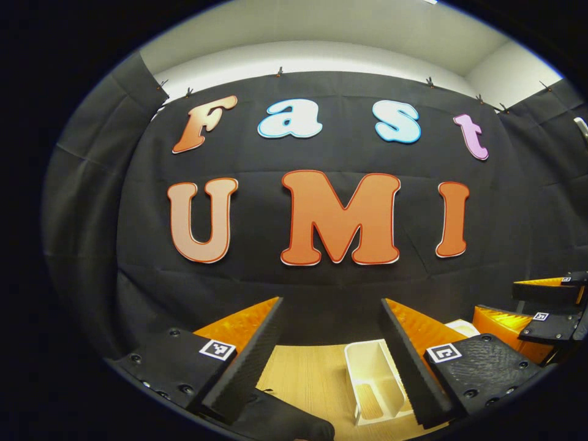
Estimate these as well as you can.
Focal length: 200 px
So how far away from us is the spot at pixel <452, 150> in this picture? 49.0 cm
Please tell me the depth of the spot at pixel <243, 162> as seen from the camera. 58.0 cm
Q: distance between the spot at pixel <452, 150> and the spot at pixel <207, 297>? 104.8 cm
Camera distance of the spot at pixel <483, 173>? 46.6 cm
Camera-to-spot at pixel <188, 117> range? 63.2 cm
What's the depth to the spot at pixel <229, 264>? 57.3 cm
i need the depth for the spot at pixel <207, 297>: 58.3 cm
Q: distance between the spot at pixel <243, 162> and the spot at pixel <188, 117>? 42.1 cm
